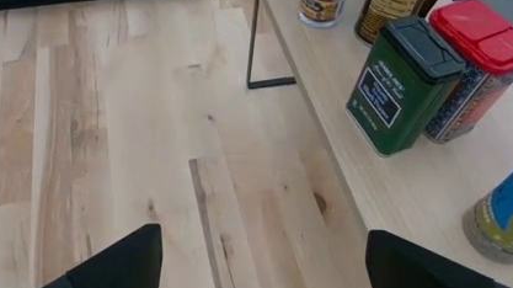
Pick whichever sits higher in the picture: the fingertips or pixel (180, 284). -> the fingertips
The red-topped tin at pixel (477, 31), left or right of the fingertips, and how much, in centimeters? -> right: 15.6 centimeters
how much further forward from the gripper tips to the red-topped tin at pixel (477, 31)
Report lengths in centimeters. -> 18.7 centimeters
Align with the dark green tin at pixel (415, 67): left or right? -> right
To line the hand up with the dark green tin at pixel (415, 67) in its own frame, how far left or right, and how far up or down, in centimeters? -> right: 10.5 centimeters, up: 3.3 centimeters
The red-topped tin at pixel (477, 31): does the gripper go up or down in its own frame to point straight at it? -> up
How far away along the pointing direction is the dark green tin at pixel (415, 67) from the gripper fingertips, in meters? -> 0.161 meters
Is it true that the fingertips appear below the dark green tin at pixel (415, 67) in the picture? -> yes
